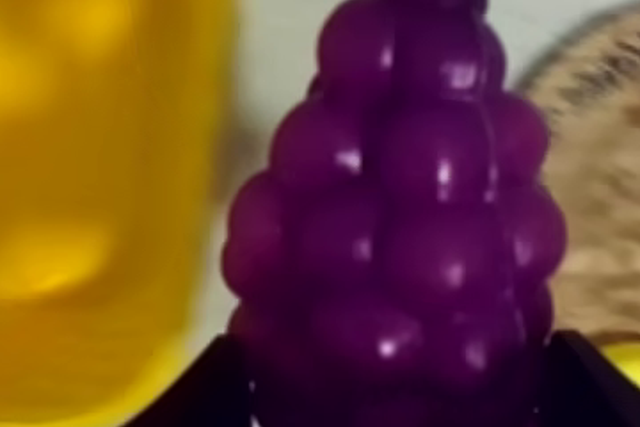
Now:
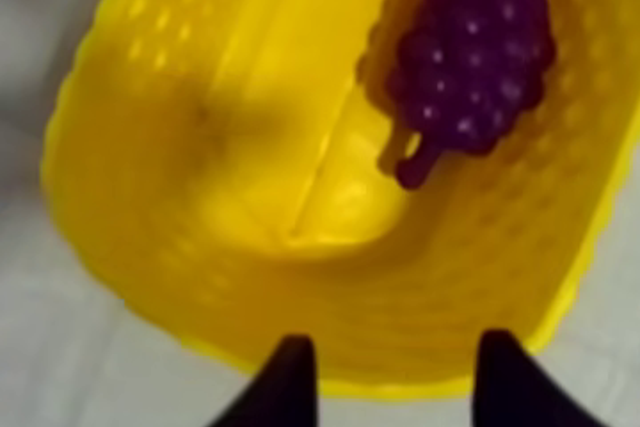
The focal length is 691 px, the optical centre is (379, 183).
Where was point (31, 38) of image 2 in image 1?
out of view
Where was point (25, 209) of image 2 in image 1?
out of view
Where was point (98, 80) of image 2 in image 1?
out of view
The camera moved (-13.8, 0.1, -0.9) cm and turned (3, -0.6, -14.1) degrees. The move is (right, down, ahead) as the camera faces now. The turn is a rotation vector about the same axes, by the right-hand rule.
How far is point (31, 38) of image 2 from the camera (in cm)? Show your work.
Same point in image 1: out of view, so can't triangulate
Estimated depth: about 31.9 cm
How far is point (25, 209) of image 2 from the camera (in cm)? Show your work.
Same point in image 1: out of view, so can't triangulate
Estimated depth: about 32.3 cm
